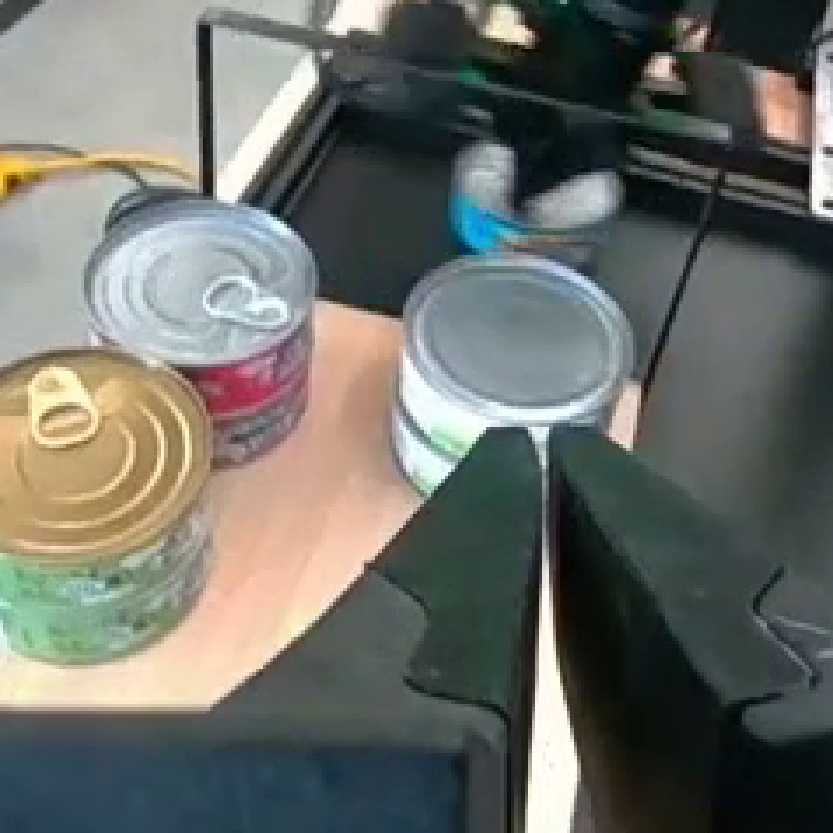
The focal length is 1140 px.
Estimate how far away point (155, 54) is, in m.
2.098
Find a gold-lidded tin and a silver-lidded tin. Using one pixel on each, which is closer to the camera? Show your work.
Gold-lidded tin: at (75, 439), depth ≈ 35.9 cm
Silver-lidded tin: at (201, 264), depth ≈ 42.8 cm
Comparison: 35.9 < 42.8
Closer to the camera: gold-lidded tin
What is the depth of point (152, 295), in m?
0.413
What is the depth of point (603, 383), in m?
0.406
